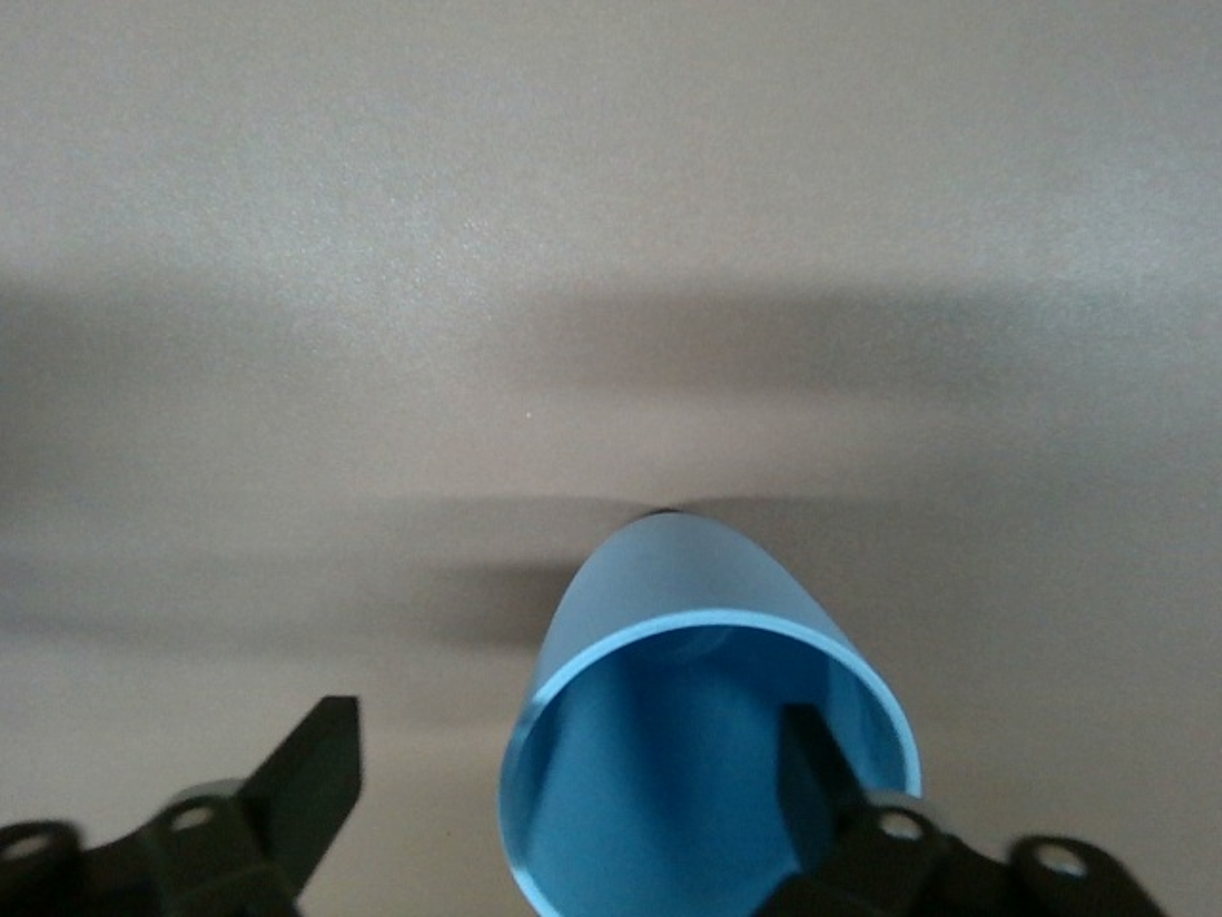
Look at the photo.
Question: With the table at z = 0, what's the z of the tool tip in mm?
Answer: 73

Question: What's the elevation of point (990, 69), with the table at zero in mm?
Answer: 0

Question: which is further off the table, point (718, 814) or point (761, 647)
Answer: point (718, 814)

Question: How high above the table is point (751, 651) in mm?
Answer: 18

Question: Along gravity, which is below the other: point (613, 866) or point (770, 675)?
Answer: point (770, 675)

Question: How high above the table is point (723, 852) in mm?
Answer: 77

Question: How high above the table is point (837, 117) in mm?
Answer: 0

